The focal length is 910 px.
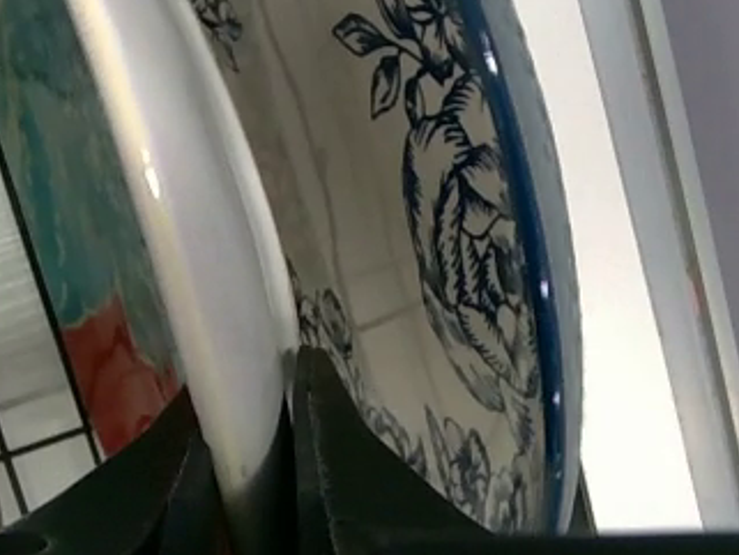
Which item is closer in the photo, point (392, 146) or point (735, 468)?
point (392, 146)

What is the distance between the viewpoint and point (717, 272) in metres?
0.413

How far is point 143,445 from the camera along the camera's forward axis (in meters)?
0.100

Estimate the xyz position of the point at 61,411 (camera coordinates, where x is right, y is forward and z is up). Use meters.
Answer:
(-0.104, 0.300, -0.045)

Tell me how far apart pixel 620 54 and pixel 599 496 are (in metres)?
0.185

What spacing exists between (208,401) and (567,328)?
6.1 centimetres

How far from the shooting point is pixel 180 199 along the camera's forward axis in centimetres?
9.9

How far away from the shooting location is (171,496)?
85 mm

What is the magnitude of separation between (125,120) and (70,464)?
234 millimetres

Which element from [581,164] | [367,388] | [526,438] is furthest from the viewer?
[581,164]

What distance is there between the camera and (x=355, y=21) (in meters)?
0.169

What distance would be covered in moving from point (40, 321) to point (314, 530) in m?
0.241

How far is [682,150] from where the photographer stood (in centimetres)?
39.9

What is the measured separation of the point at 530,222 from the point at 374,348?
0.296ft

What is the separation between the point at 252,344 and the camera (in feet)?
0.359

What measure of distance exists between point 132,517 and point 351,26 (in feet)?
0.382

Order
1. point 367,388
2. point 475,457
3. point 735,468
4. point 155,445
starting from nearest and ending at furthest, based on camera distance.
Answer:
point 155,445
point 475,457
point 367,388
point 735,468

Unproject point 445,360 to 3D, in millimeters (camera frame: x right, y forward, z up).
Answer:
(15, 184, -16)

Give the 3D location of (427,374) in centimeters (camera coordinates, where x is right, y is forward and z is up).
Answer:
(1.2, 19.6, -2.0)

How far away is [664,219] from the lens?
0.399 meters

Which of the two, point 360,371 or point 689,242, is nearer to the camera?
point 360,371

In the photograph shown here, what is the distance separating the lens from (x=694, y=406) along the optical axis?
0.415m

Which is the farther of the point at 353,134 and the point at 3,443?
the point at 3,443
